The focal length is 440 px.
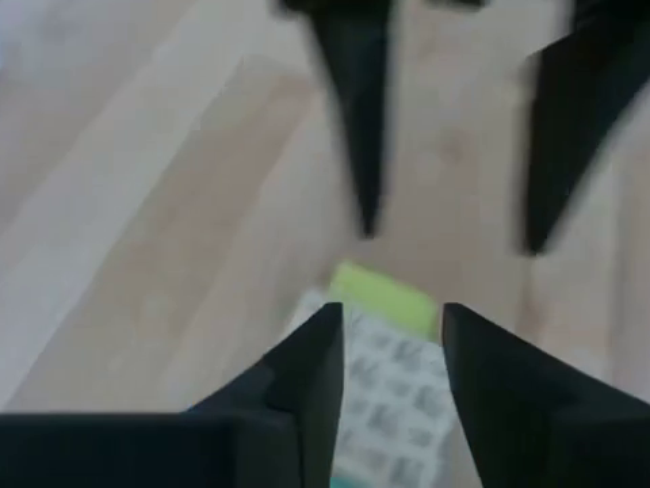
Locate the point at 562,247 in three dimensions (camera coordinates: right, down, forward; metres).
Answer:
(0.128, 0.002, 0.227)

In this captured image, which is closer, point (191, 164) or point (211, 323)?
point (211, 323)

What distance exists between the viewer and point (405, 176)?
0.778 ft

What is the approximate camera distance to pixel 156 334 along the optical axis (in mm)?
189

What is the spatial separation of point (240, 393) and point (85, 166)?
0.653 feet

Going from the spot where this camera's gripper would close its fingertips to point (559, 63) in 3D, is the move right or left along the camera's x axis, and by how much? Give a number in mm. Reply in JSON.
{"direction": "right", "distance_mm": 58}

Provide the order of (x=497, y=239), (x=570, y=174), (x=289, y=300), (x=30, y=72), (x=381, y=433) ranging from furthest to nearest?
(x=30, y=72)
(x=497, y=239)
(x=289, y=300)
(x=381, y=433)
(x=570, y=174)

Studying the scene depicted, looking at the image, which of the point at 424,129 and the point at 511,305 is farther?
the point at 424,129

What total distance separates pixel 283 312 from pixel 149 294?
5.9cm

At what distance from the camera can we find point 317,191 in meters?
0.228

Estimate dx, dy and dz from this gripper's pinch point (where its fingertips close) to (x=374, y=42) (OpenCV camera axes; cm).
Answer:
(-0.5, -7.1, 0.1)

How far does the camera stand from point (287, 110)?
0.251 m

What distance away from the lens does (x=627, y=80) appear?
0.113m

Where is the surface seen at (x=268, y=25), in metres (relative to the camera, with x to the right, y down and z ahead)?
(-0.035, -0.139, 0.281)

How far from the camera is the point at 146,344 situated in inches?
7.34

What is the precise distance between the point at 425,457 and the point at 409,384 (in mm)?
29

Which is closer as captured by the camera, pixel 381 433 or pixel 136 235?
pixel 381 433

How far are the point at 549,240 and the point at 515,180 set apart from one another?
0.411ft

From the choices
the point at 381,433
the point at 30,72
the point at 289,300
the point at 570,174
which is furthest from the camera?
the point at 30,72

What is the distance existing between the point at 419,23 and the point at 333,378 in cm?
28.2

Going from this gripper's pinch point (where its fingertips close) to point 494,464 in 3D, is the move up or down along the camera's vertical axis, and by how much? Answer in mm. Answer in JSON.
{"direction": "down", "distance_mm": 19}

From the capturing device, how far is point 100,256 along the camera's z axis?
0.663 feet

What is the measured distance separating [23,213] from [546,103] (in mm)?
222

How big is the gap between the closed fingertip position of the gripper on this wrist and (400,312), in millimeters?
96

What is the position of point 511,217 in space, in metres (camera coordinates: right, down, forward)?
(0.101, -0.014, 0.232)

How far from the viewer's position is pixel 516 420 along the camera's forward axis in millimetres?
66

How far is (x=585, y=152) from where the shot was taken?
0.396 ft
